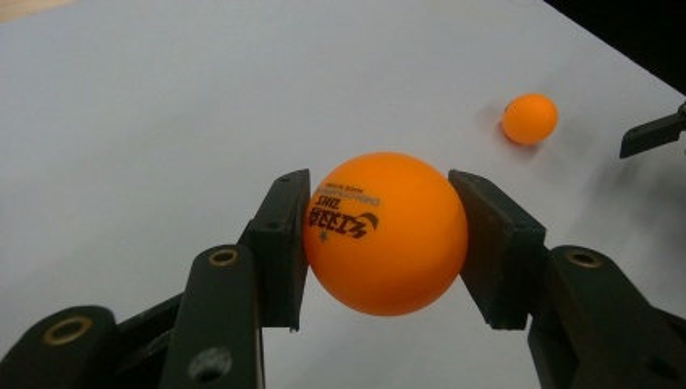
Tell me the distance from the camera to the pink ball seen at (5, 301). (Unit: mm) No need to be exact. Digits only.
pink ball not visible

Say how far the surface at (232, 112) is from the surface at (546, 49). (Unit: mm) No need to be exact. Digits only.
335

